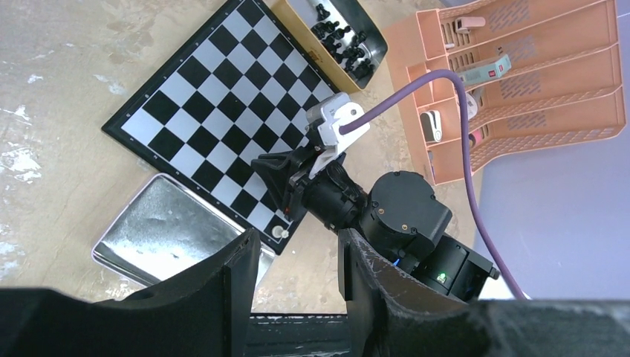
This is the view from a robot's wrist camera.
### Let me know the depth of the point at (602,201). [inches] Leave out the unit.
26.1

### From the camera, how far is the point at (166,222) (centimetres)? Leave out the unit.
40.2

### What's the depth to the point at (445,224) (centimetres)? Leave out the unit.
26.1

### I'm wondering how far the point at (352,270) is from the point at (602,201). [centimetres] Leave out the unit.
80.3

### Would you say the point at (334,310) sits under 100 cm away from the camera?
yes

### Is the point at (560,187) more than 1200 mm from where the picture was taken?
no

